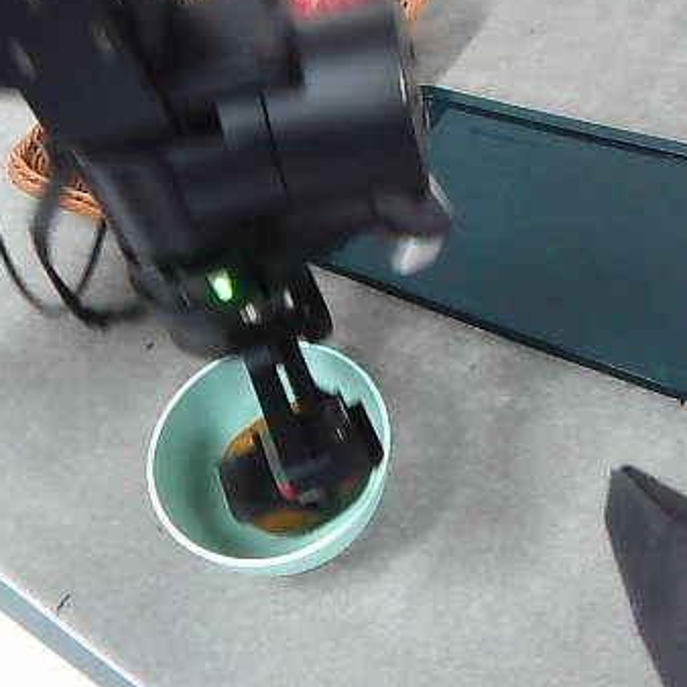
Query: With the camera held level facing north, which way from centre lies the dark green tray @ [631, 255], west or east?
Result: east
Query: Which side edge of the image, right or left, would the dark green tray @ [631, 255] reach if pushed sideways along the longest route out?
Result: left
